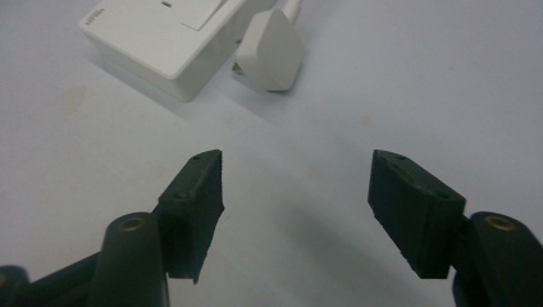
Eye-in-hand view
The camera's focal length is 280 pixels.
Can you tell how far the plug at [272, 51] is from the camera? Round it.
Around 15 centimeters.
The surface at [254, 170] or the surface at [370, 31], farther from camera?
The surface at [370, 31].
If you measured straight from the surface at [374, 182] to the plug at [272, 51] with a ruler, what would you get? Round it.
Around 9 centimeters.
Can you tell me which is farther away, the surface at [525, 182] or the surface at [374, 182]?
The surface at [525, 182].
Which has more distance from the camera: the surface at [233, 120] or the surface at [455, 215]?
The surface at [233, 120].
